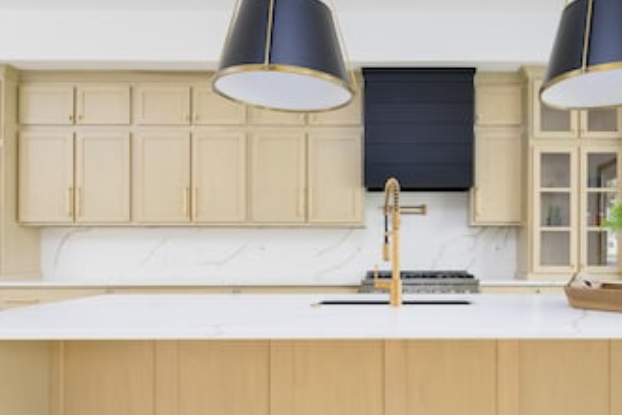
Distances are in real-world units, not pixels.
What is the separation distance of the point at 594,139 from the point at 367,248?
6.27 feet

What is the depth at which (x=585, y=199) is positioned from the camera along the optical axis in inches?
169

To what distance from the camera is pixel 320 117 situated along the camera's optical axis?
4.68 metres

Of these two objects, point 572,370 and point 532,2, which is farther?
point 532,2

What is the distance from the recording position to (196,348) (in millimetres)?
2295

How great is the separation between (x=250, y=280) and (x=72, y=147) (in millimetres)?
1626

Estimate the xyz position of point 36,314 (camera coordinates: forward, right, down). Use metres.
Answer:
(2.05, -0.83, 0.33)

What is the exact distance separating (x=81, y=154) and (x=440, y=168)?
2.61 meters

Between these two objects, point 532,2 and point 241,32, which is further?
point 532,2

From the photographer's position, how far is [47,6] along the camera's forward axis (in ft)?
15.4

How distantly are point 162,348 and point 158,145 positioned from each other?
2736 millimetres

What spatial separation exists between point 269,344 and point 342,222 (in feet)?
8.04

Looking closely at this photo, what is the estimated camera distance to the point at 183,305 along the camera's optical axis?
233 cm

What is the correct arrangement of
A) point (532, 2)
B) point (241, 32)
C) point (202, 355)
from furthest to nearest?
point (532, 2), point (202, 355), point (241, 32)

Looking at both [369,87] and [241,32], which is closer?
[241,32]

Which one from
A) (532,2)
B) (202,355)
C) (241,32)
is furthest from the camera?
(532,2)

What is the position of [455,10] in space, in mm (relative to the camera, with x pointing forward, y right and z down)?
(4382, 1028, -1384)

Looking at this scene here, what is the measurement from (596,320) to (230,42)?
1347 millimetres

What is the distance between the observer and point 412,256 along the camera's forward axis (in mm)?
4931

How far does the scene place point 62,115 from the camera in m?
4.92

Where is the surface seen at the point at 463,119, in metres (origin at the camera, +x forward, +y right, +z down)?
(4.46, 1.11, -0.64)

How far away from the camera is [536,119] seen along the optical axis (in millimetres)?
4351

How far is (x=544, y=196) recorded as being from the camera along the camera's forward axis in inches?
171
